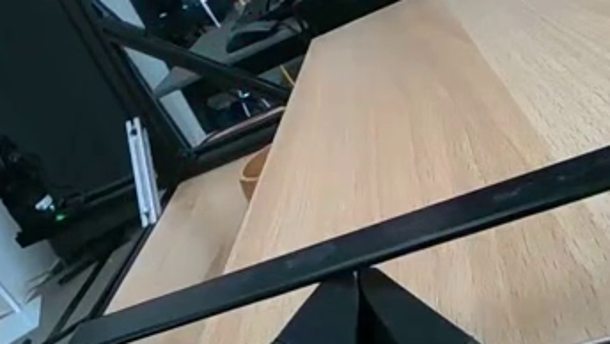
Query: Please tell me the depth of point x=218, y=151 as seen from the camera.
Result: About 824 mm.
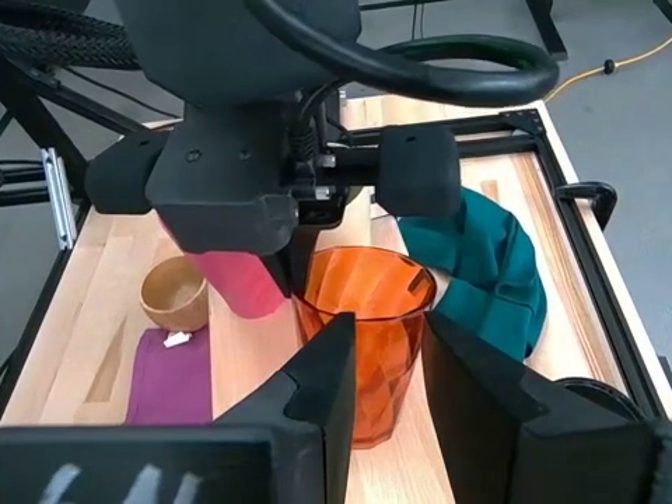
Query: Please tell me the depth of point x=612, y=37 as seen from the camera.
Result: About 2264 mm.
